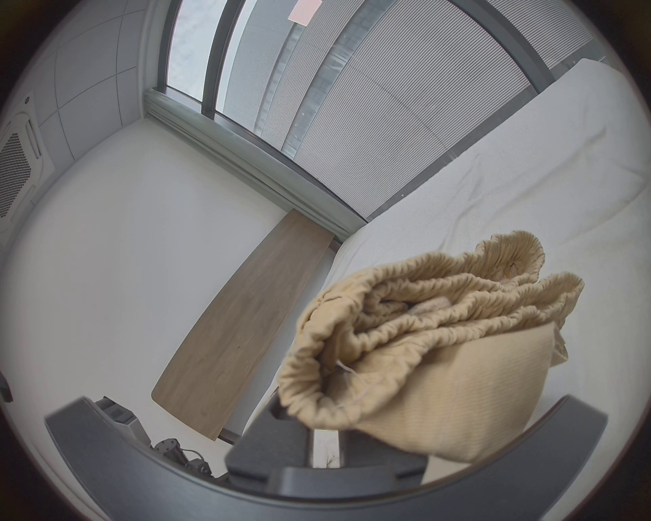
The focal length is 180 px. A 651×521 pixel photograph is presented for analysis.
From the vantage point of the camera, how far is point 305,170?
1182mm

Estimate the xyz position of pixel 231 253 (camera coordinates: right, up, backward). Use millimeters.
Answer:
(-599, 52, -1042)

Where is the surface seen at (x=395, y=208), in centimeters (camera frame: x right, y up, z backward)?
(38.3, 29.1, -89.8)

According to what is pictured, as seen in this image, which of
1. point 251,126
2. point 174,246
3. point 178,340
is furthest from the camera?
point 251,126

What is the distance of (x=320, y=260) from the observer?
4.047ft

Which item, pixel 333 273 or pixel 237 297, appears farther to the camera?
pixel 333 273

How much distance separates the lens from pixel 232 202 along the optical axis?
3.866ft

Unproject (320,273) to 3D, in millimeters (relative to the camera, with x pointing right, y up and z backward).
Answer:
(-30, -78, -1211)

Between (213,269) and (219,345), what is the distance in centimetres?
44.5

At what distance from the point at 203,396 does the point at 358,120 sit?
1641 millimetres

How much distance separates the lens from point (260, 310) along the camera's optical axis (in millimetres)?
930

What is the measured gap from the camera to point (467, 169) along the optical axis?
19.54 inches

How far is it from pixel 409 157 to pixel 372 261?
0.634 meters

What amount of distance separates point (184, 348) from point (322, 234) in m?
1.137

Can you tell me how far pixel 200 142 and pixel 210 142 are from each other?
13.8 cm

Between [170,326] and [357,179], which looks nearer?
[170,326]

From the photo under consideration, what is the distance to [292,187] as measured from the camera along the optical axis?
112.3 cm

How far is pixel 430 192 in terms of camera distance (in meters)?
0.662

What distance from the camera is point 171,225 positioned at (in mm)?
903

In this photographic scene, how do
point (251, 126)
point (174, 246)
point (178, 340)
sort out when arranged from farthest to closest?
point (251, 126), point (174, 246), point (178, 340)

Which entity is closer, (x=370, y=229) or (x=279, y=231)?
(x=370, y=229)

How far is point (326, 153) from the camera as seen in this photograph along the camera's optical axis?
3.347 feet

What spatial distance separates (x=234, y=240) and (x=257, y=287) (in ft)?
1.224
